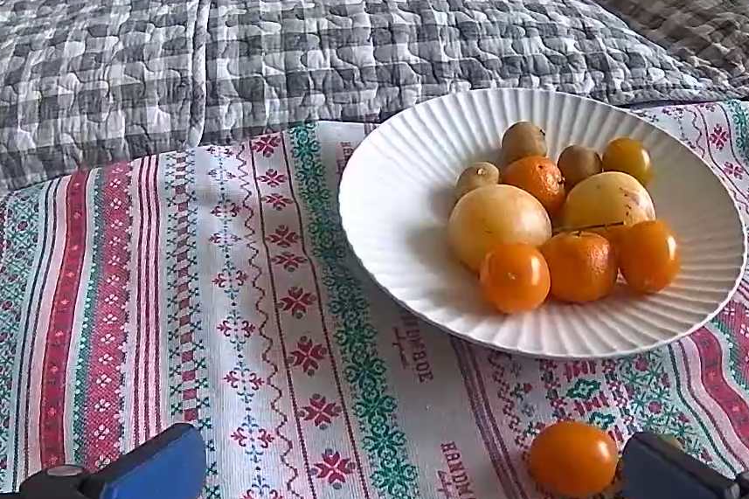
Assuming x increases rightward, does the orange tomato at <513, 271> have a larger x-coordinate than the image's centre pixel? Yes
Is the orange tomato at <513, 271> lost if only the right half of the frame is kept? No
